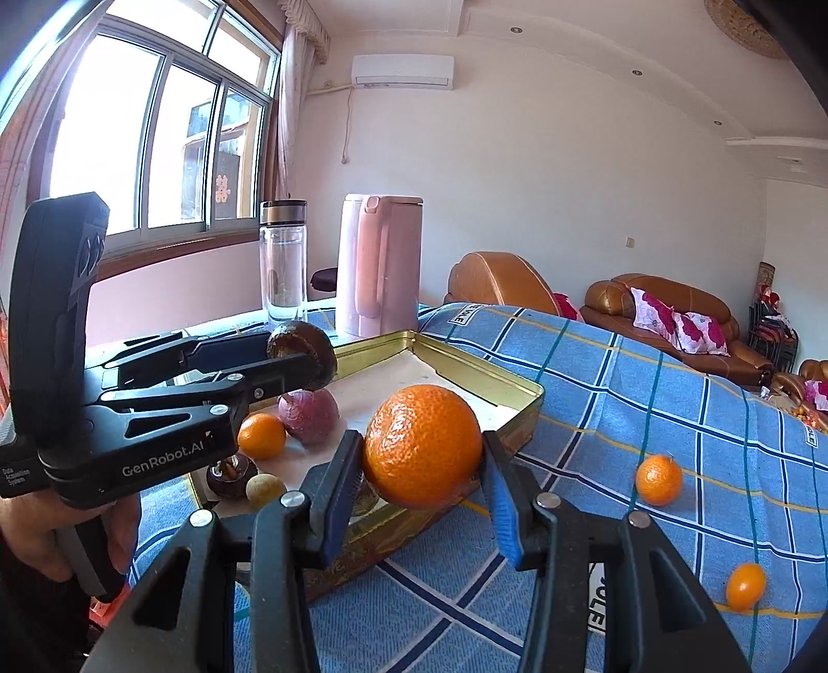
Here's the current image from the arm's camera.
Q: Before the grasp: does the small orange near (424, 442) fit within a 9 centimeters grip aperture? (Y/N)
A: Y
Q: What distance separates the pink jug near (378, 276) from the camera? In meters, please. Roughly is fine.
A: 0.39 meters
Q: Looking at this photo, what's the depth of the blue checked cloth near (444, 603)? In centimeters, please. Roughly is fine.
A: 14 centimeters
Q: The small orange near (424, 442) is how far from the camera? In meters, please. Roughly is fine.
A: 0.10 meters
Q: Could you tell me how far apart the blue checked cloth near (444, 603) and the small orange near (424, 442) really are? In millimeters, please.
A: 119 millimeters
